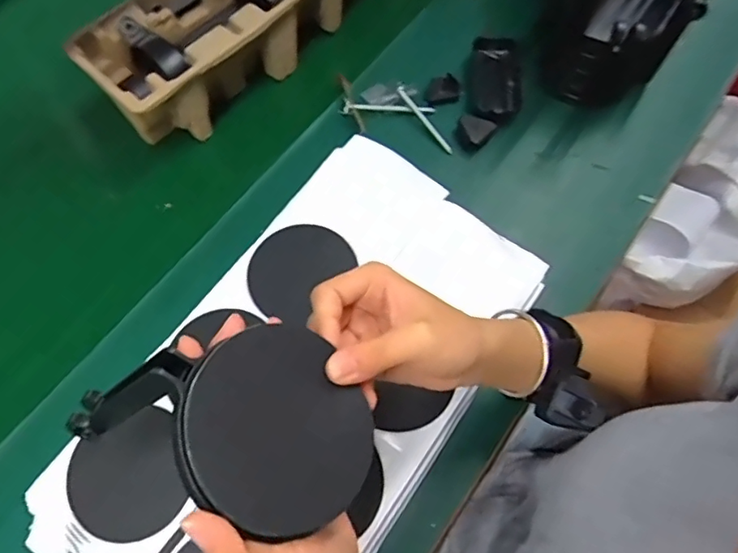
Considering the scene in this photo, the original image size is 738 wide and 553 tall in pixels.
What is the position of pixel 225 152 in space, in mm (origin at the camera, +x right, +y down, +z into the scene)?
(-193, -166, 712)

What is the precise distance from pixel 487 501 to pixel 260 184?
1.208 feet

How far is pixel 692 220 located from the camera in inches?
34.18

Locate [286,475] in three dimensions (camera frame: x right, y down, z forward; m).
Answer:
(-0.040, 0.094, 0.264)

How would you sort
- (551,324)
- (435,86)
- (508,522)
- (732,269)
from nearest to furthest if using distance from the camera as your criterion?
(551,324), (508,522), (435,86), (732,269)

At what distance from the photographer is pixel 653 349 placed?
0.441m

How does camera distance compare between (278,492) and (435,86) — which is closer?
(278,492)

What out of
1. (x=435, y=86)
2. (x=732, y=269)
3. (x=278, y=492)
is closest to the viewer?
(x=278, y=492)

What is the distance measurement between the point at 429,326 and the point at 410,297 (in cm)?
2.1

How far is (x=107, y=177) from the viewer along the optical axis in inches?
25.48

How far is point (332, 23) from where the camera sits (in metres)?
0.670

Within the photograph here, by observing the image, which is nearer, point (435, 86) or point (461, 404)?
point (461, 404)

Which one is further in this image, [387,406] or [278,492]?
[387,406]

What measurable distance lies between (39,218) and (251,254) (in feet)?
1.114

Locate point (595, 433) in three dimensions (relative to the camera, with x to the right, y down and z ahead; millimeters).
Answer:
(135, 94, 357)

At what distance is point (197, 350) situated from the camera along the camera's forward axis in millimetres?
278

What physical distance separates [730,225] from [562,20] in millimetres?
423

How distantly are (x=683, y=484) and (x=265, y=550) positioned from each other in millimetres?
198

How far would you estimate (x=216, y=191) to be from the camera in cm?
67.1

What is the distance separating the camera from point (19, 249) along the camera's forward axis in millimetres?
629

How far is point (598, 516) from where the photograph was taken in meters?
0.313

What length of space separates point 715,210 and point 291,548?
862 millimetres

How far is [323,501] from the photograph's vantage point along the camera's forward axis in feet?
0.879
